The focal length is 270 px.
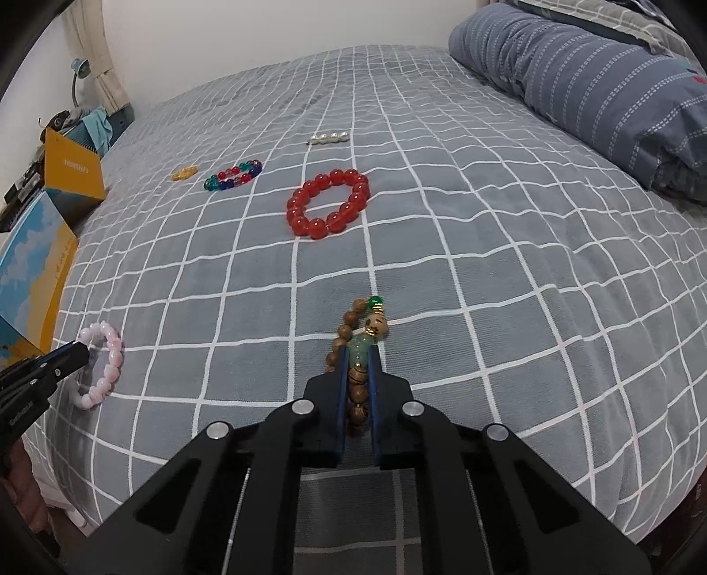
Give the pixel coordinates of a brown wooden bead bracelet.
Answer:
(354,327)

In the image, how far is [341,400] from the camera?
8.3 centimetres

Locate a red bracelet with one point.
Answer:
[329,204]

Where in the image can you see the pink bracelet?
(108, 367)

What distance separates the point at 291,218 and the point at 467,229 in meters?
0.128

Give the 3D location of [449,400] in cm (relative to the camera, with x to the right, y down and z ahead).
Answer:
(4.1, 5.2, 11.3)

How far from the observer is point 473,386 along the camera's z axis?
0.379 ft

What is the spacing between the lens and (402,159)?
0.238 m

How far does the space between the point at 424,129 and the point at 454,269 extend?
0.780ft

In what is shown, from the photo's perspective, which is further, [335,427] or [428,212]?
[428,212]

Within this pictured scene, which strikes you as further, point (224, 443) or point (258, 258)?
point (258, 258)

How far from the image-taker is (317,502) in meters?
0.088

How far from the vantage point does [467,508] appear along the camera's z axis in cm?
3.9

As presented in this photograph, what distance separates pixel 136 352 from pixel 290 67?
40.18 inches

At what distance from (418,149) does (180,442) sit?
0.311 metres

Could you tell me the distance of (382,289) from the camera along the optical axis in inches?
6.13

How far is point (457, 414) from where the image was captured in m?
0.108

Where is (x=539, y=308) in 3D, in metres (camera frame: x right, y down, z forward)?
(0.104, 0.012, 0.133)

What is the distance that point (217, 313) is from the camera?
155 mm
